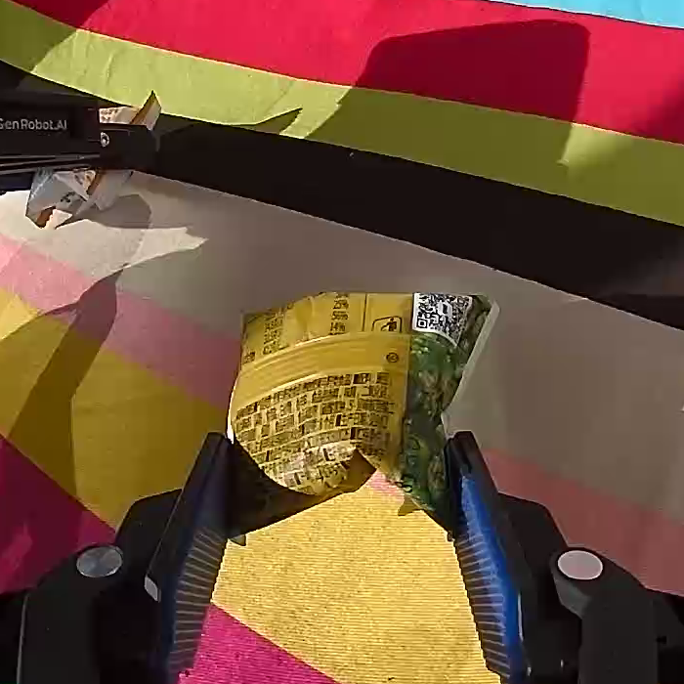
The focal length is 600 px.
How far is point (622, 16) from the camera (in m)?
0.23
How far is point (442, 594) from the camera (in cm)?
12.3
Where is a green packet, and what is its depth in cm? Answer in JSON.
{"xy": [347, 381], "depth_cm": 10.6}
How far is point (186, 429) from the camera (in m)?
0.17
